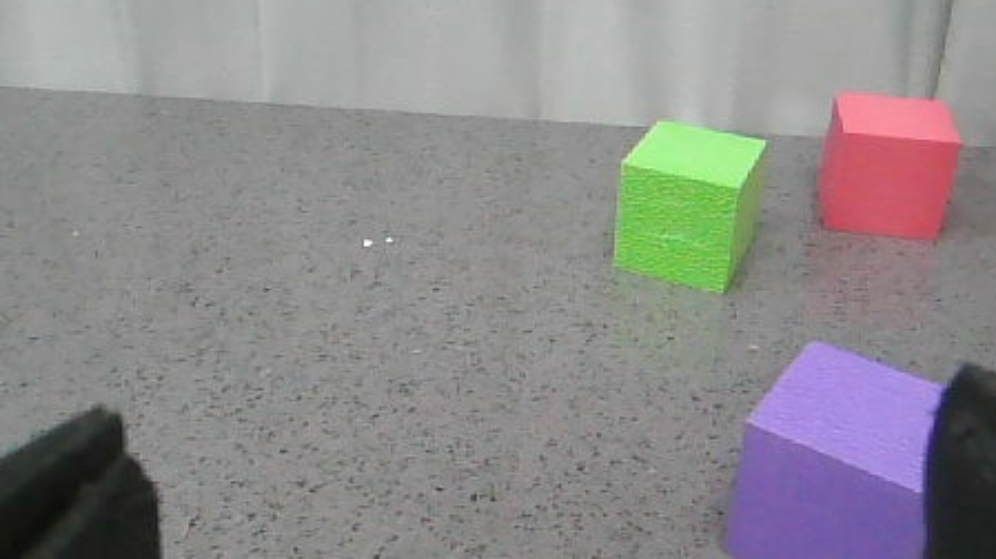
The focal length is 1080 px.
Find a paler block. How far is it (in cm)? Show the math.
Location: (693, 183)
Edges: (672, 280), (702, 128)
Apparent size = √((702 - 672)² + (280 - 128)²) = 155 px
True size ≈ 8.1 cm
Distance from the camera = focal length × true size / apparent size = 1080 × 8.1 / 155 = 56.4 cm
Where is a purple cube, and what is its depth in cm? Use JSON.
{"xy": [826, 511], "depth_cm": 35.5}
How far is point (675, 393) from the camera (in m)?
0.47
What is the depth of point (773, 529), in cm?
37.0
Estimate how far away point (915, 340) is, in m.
0.52
